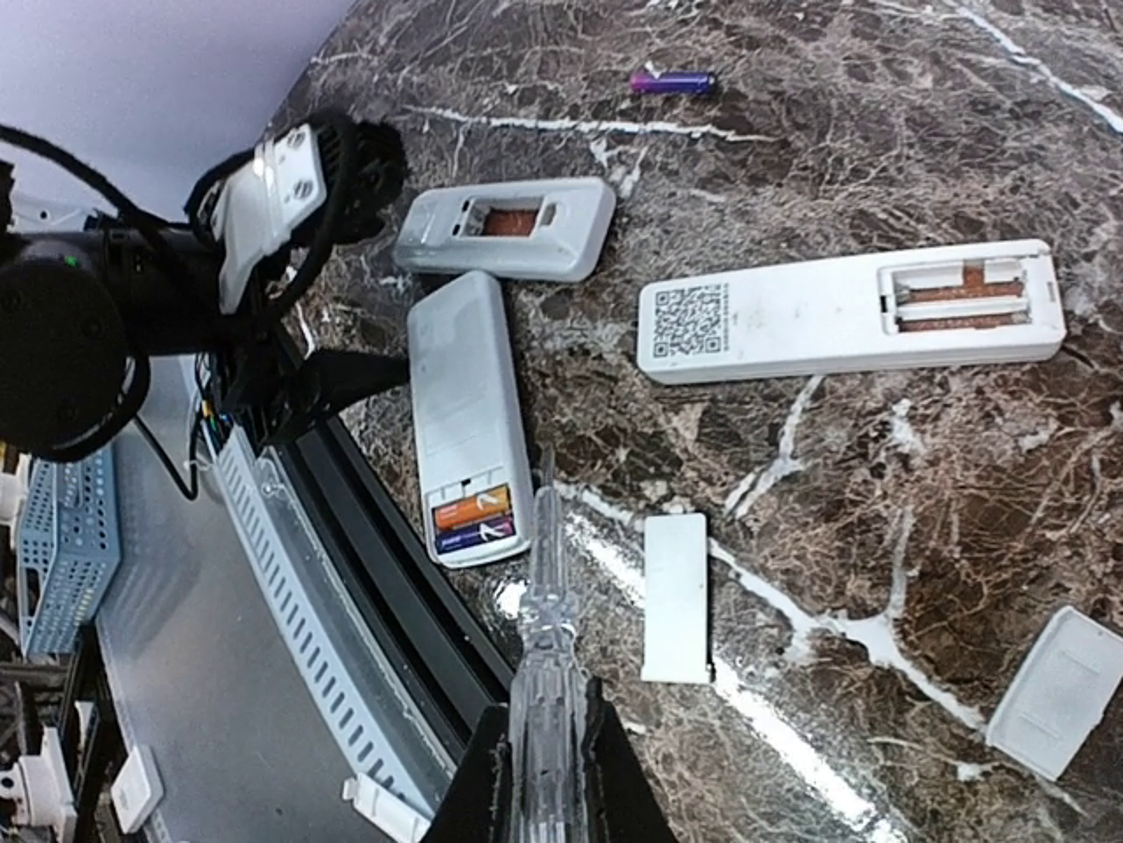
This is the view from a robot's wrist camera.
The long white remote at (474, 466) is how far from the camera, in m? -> 0.254 m
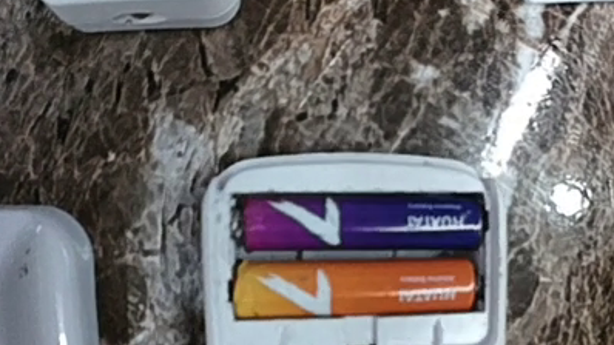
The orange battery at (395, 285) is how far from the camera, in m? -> 0.091 m
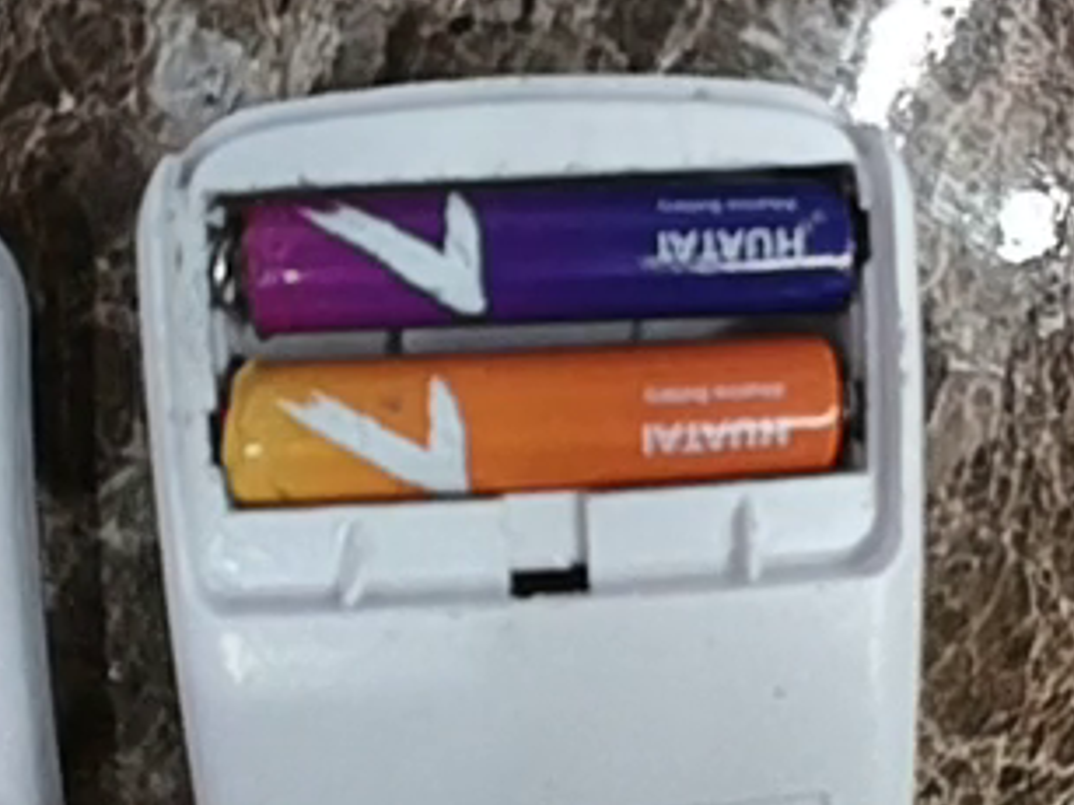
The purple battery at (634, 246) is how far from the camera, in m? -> 0.080 m
